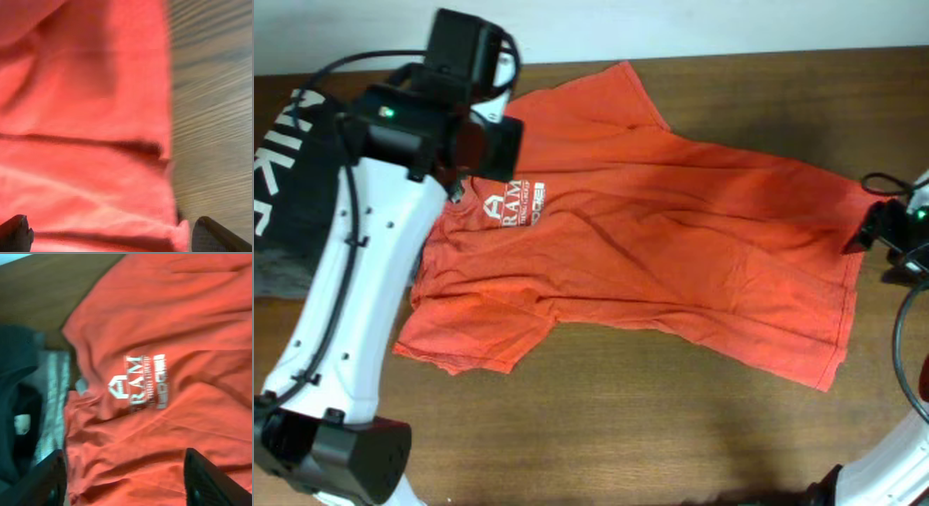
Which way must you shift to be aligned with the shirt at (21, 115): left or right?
Left
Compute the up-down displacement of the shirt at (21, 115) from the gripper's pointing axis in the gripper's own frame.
Up 0.010 m
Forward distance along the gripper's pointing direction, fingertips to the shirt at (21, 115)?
Approx. 0.100 m
